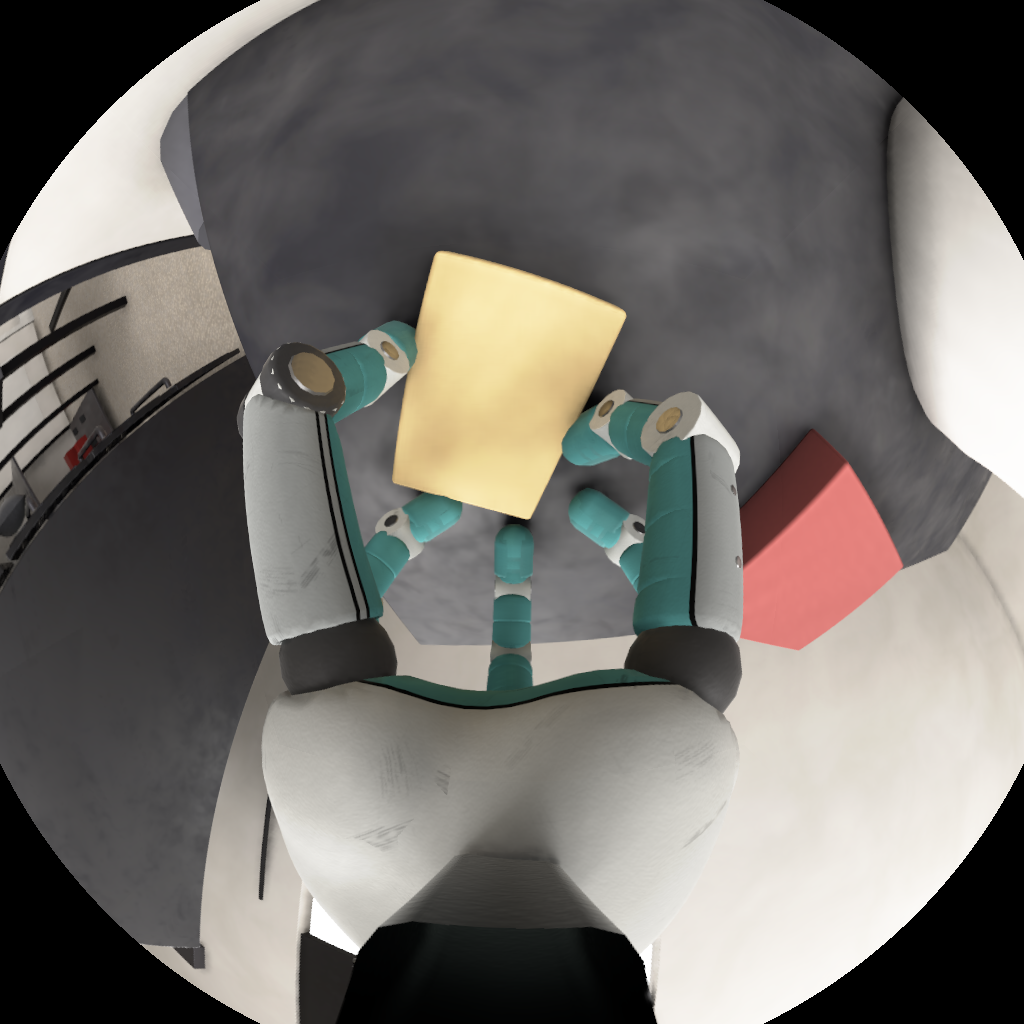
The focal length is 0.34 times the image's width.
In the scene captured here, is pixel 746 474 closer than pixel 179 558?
Yes

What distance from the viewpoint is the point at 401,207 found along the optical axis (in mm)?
74

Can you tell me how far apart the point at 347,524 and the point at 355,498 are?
0.12 m

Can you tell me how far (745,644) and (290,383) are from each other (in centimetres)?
109.9

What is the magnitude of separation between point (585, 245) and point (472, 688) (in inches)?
38.46

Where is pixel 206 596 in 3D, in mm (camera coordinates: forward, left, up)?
(420, 534, -148)

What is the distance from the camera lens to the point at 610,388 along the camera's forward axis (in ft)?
0.38

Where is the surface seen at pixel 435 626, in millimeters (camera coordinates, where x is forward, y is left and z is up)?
(233, 55, -82)

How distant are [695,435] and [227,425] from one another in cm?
74.8

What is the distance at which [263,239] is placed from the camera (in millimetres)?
74

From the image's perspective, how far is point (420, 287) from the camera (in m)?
0.09

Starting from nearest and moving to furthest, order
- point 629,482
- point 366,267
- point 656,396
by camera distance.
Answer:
point 366,267 < point 656,396 < point 629,482

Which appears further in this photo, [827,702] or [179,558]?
[827,702]

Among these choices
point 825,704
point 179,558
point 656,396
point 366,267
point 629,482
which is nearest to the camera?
point 366,267

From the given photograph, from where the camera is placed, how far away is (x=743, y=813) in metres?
0.45

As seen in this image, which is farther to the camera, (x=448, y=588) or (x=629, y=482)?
(x=448, y=588)

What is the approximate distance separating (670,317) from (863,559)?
0.19 m

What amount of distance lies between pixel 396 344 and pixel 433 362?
16 millimetres

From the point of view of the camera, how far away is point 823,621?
0.576 feet

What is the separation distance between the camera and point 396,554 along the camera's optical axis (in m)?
0.13

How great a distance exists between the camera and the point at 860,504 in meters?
0.10

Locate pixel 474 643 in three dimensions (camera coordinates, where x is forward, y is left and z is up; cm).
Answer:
(24.7, 2.8, -10.0)

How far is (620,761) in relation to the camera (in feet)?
0.09
